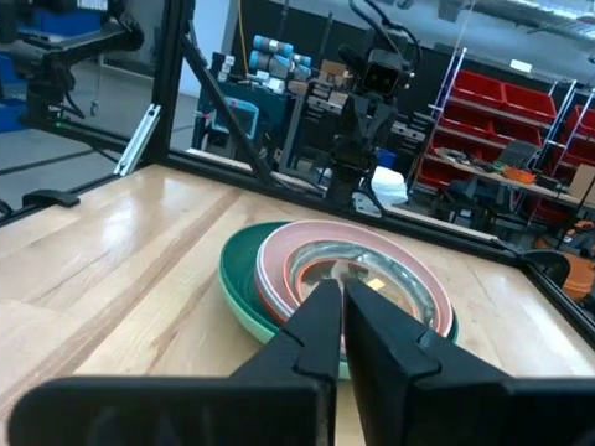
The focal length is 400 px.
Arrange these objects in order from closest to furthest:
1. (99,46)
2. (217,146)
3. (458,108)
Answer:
(99,46), (217,146), (458,108)

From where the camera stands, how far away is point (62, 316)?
318 mm

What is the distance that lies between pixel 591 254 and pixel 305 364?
340.7 centimetres

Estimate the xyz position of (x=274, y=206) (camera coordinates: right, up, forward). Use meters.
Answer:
(-0.040, 0.029, 0.701)

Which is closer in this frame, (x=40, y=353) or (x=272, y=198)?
(x=40, y=353)

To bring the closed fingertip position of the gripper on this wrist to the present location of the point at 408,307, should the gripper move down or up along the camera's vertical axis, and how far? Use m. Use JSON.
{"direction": "down", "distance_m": 0.062}

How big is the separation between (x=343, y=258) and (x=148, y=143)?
48.0 cm

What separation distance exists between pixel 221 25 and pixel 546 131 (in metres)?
3.44

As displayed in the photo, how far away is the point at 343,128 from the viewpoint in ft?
1.77

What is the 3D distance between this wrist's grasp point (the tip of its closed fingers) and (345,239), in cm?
33.2

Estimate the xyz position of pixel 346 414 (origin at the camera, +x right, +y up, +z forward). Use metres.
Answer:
(0.037, -0.144, 0.298)

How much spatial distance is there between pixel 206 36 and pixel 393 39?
13.563ft

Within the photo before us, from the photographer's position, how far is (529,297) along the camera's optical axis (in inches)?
23.97

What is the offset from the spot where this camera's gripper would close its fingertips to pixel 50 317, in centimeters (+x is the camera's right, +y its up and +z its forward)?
(-20.6, -5.5, 20.4)

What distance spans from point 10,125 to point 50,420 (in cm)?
395.1

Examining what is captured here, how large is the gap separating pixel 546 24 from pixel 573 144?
132.8cm

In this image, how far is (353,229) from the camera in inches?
17.96

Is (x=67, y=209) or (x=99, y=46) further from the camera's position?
(x=99, y=46)

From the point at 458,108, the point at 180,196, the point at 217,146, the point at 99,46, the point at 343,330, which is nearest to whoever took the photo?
the point at 343,330

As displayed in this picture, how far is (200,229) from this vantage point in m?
0.54

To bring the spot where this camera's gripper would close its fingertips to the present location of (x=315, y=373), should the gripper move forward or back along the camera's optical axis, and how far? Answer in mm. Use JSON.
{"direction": "back", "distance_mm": 51}

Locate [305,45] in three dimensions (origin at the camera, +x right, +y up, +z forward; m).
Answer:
(0.075, 1.650, 3.713)

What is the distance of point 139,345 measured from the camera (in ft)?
1.02

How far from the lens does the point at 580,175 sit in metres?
2.68

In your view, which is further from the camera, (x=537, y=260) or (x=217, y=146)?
(x=217, y=146)

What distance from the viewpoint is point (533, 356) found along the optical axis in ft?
1.47

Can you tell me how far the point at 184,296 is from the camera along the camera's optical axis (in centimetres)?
38.7
